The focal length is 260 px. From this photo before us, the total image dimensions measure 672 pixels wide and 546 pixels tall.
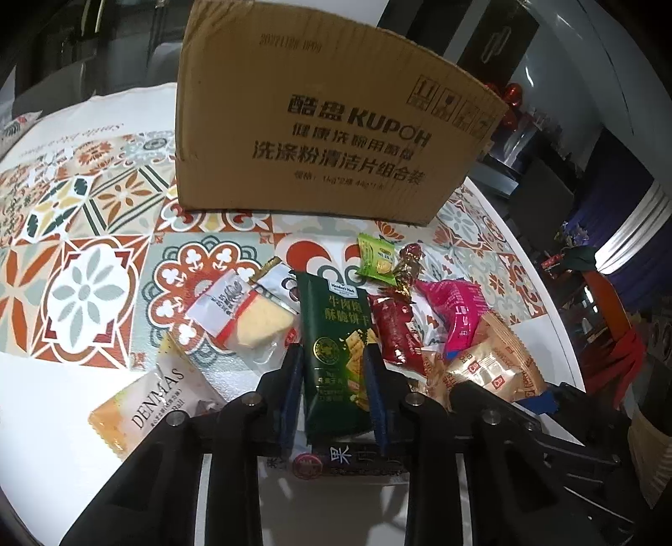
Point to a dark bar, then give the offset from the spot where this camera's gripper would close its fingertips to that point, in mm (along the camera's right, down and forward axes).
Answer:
(349, 458), offset (8, 44, -31)

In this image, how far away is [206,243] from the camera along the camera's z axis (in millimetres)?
161

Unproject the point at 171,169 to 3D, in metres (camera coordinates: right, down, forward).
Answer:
(-0.154, -0.111, 0.193)

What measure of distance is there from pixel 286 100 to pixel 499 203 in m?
3.282

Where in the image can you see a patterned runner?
(84,252)

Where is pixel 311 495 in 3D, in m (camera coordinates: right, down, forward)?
(-0.010, 0.104, 0.097)

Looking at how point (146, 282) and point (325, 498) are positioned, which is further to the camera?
point (146, 282)

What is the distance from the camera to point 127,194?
0.161 metres

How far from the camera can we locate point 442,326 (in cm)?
18.4

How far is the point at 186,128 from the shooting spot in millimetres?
112

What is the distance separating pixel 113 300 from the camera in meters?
0.116

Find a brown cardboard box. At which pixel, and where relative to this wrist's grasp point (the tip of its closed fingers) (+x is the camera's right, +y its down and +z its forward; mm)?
(328,126), offset (-3, -133, 8)

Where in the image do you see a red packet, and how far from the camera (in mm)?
(395, 332), 146 mm

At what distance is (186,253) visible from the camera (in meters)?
0.152

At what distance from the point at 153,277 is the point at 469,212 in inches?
14.69

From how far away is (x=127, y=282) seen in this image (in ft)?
0.410

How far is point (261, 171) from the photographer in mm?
157

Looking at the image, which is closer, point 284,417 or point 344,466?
point 284,417

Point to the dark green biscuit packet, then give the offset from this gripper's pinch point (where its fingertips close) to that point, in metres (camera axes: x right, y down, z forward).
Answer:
(336, 336), offset (0.002, -0.009, -0.003)

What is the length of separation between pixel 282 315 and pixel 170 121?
0.331 meters

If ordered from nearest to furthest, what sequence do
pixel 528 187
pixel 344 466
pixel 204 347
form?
1. pixel 344 466
2. pixel 204 347
3. pixel 528 187

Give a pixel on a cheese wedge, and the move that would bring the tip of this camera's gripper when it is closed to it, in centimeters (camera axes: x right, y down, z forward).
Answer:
(248,319), offset (-4.4, -1.7, 0.0)

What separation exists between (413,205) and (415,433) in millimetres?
200
